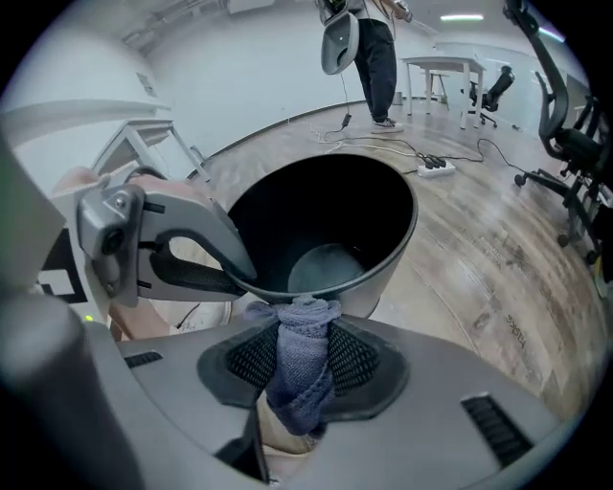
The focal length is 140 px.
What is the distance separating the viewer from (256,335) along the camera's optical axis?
0.237ft

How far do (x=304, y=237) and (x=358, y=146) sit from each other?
0.900m

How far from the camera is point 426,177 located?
474 millimetres

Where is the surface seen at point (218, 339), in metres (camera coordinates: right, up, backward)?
(-0.042, -0.048, -0.058)

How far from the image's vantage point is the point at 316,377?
8.6 cm

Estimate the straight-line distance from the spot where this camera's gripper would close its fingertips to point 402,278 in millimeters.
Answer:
303

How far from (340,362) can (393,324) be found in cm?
24.4

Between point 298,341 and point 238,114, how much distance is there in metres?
3.610

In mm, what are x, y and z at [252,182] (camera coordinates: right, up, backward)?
(-350, 414, -910)

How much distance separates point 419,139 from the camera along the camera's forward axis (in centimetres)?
72.8

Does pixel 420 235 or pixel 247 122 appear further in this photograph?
pixel 247 122

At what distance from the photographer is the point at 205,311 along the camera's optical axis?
310 millimetres

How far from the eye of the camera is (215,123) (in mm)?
2142

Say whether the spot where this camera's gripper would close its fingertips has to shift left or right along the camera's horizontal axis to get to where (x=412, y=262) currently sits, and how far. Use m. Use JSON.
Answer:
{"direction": "right", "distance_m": 0.274}

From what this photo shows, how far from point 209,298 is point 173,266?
47 mm

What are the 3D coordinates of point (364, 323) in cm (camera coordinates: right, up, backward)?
(3.8, -5.1, -8.1)

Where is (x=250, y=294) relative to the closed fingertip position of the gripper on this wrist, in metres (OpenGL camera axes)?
(-0.144, -0.091, -0.276)

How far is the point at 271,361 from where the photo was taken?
0.088 m

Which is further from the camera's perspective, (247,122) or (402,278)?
(247,122)

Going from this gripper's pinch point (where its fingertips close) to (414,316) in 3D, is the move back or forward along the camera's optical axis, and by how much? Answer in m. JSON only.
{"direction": "forward", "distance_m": 0.133}

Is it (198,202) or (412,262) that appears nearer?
(198,202)

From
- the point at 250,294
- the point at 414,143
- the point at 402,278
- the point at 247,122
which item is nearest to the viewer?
the point at 402,278

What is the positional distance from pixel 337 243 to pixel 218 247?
217 mm

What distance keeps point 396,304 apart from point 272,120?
360.2cm

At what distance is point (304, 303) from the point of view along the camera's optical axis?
9.9 centimetres

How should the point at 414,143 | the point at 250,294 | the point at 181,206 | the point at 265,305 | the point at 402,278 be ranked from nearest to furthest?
1. the point at 181,206
2. the point at 265,305
3. the point at 402,278
4. the point at 250,294
5. the point at 414,143

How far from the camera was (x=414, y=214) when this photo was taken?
115 millimetres
